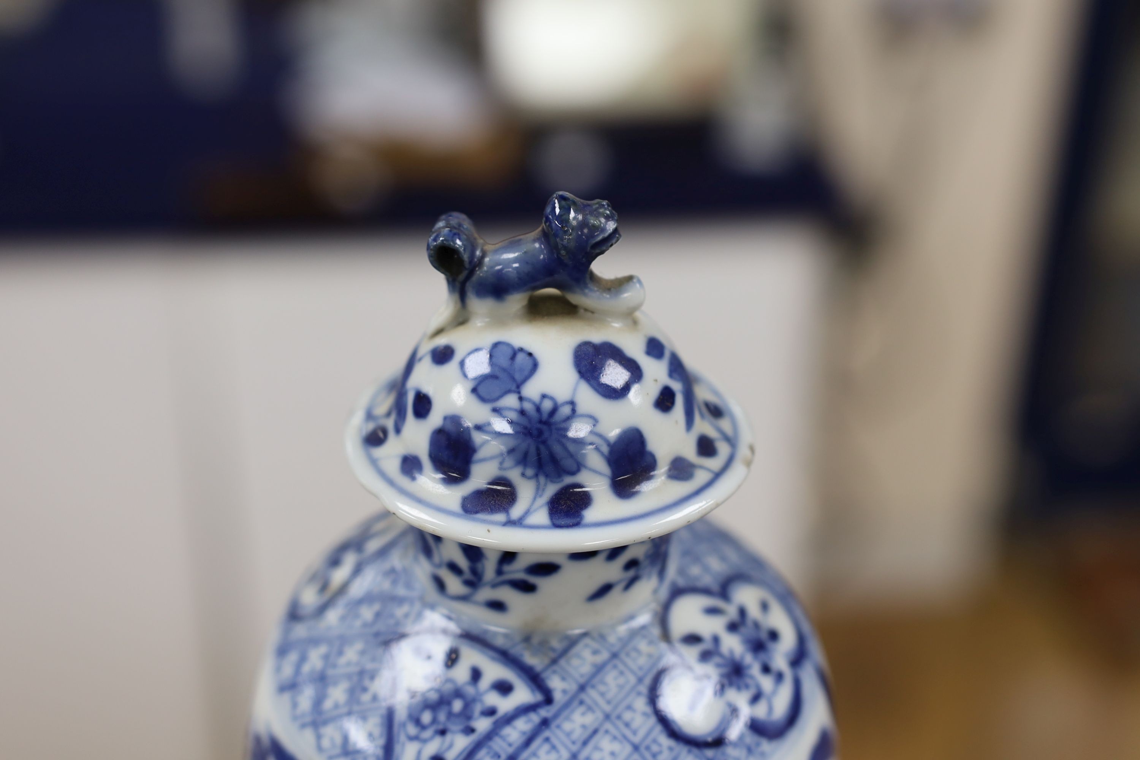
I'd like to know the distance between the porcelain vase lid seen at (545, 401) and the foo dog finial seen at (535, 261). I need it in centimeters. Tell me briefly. They're about 3.2 cm apart.
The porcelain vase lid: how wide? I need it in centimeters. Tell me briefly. Something like 8.2 cm.
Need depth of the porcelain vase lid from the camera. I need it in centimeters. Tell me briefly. It's roughly 36.1 cm from the lens.
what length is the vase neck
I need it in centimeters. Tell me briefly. I'd guess 5.8 cm.
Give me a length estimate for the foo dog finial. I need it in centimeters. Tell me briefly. That's around 4.9 cm.
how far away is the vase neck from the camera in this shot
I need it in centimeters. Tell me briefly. Roughly 37.8 cm from the viewpoint.
